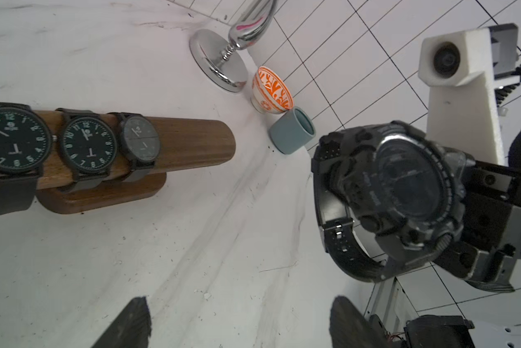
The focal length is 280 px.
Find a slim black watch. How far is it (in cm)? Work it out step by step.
Position in the image: (139, 138)
Endpoints: (133, 113), (143, 176)
Apparent span = √((143 - 133)² + (176 - 113)²) = 64 px
Actual span ≈ 5.1 cm
Depth = focal length × actual span / apparent span = 280 × 5.1 / 64 = 22.3 cm
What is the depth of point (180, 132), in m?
0.278
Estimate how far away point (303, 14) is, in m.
0.756
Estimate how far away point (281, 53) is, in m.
0.802
